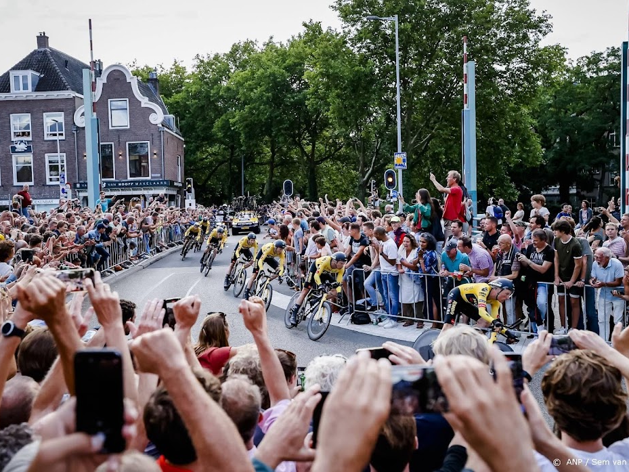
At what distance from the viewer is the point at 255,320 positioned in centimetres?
323

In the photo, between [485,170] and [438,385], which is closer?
[438,385]

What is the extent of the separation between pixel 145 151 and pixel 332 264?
43.0 meters

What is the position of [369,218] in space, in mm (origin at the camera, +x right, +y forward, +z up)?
(1374, 16503, 441)

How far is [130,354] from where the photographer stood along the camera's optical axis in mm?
3173

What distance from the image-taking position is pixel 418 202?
12864 mm

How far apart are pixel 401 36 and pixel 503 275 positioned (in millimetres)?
27395

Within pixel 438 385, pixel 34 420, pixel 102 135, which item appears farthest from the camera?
pixel 102 135

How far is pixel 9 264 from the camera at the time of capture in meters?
11.0

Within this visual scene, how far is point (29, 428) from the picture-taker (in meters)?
2.16

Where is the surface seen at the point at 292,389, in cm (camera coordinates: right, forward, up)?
(-15, 445, -104)

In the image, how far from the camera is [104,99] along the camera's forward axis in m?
52.1

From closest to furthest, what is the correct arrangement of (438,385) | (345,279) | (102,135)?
(438,385)
(345,279)
(102,135)

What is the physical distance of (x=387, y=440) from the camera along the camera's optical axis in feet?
8.10

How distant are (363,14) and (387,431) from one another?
36027 mm

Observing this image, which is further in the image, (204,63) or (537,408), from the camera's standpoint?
(204,63)

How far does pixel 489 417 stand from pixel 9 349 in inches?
86.8

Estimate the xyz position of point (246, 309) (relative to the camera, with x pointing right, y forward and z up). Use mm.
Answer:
(-331, 3224, -357)

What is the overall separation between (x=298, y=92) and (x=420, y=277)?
150 feet

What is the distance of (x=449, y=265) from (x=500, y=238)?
0.93 m

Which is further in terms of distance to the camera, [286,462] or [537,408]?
[286,462]

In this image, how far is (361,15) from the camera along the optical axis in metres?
36.0

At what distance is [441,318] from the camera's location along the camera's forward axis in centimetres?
1135
